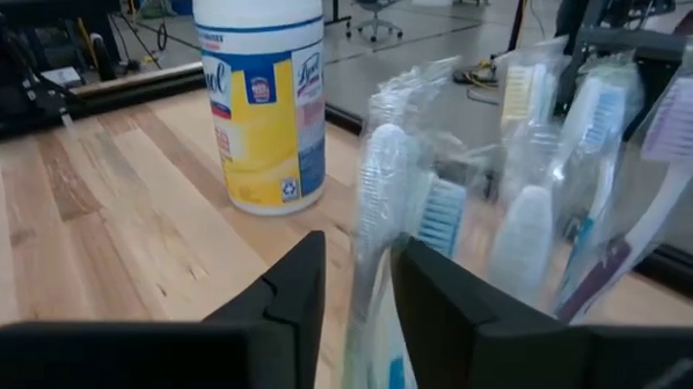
**Is the toothbrush seen at (x=668, y=141) right of the gripper or left of it?**
right

**Range to the toothbrush seen at (x=668, y=141)? A rough figure will do.**
13 cm

**How much should the hand move up or down, in its own frame, to line up with the toothbrush seen at (x=668, y=141)? A rough figure will do.**
2 cm up

